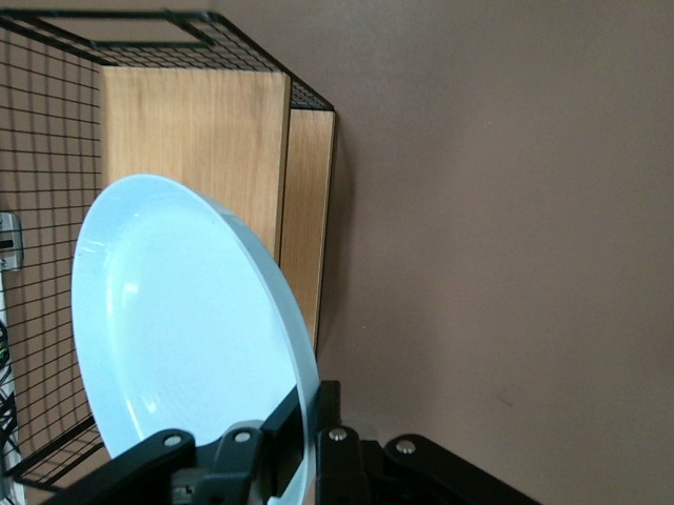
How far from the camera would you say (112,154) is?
0.32 meters

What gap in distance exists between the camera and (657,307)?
1.325ft

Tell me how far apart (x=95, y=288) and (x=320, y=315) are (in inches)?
11.74

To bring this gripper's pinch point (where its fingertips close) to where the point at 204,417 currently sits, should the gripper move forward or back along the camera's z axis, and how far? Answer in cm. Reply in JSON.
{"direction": "forward", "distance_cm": 3.6}

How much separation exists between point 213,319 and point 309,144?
0.29 m

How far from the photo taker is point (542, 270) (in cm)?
42.2

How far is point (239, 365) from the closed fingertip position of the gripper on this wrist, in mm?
39

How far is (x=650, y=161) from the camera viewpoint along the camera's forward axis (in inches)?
15.09

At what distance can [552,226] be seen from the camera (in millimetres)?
412

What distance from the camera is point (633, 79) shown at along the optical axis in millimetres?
375

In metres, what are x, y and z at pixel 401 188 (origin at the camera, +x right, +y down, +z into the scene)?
(0.067, -0.070, 0.438)

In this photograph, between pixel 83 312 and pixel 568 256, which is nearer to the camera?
pixel 83 312

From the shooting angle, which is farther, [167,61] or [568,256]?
[568,256]

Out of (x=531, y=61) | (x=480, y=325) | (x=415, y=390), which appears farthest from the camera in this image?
(x=415, y=390)

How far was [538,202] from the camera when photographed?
41.1 cm

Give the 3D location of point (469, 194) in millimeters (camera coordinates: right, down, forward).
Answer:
(135, -63, 424)

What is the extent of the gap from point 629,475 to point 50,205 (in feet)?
2.53

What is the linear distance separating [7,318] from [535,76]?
29.63 inches

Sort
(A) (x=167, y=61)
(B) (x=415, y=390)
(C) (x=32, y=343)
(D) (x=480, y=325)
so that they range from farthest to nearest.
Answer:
(C) (x=32, y=343) > (B) (x=415, y=390) > (D) (x=480, y=325) > (A) (x=167, y=61)

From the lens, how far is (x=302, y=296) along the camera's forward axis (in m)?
0.47

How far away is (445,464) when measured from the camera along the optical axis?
0.333 ft

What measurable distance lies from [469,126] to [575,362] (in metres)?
0.27

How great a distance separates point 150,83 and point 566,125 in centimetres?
37.4

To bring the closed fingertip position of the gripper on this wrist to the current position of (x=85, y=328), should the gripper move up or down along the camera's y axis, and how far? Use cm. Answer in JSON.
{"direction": "up", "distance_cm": 2.0}

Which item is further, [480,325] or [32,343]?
[32,343]

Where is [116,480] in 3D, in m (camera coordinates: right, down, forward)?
(-0.051, 0.052, 0.093)

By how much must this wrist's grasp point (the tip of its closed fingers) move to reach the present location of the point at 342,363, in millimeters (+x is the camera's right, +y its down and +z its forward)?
(15, 72, 327)
